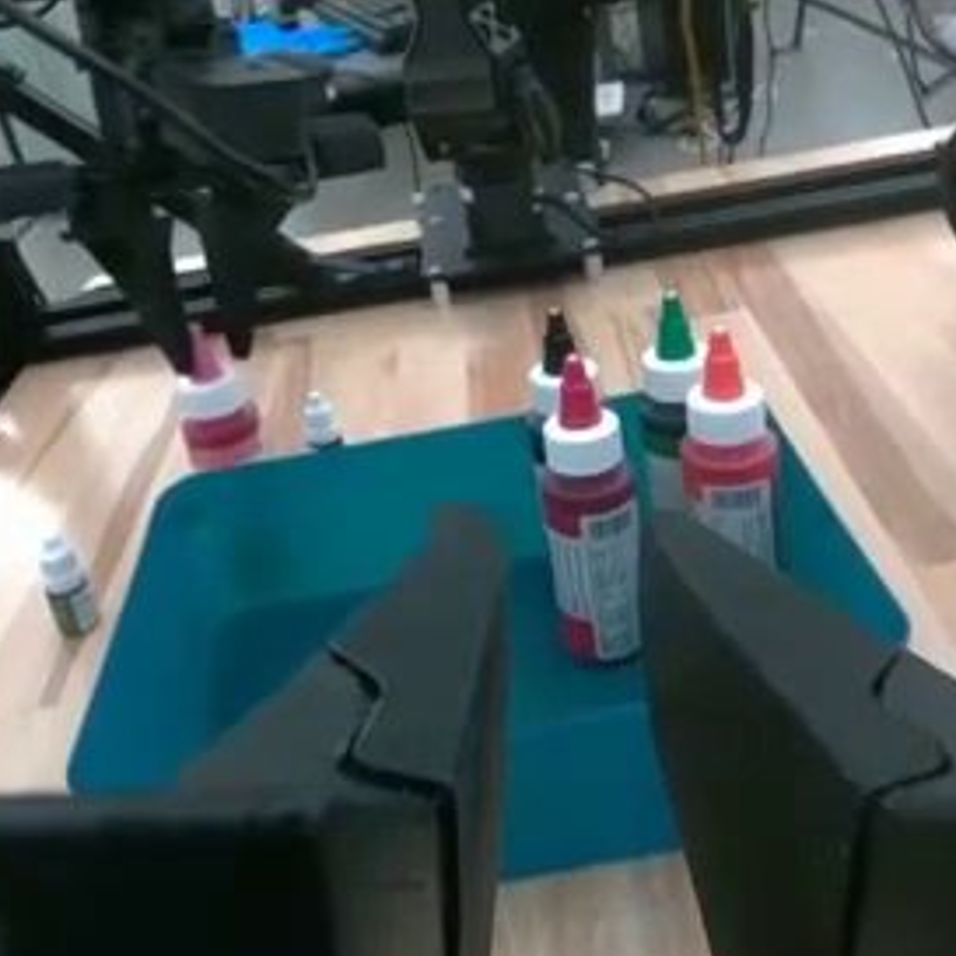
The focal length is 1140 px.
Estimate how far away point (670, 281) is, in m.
0.761
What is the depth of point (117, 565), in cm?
56.4
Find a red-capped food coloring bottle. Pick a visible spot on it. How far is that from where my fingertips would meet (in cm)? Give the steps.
Where the fingertips would meet: at (571, 546), depth ~ 10.9 cm
Red-capped food coloring bottle: at (586, 467), depth ~ 39.8 cm
Forward = object depth - fingertip depth = 39.8 - 10.9 = 28.9 cm
Right of the fingertips ~ 3.3 cm
Down from the fingertips ~ 2.2 cm
Total distance = sqrt(forward**2 + right**2 + down**2) = sqrt(28.9**2 + 3.3**2 + 2.2**2) = 29.2 cm
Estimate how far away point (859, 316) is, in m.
0.663
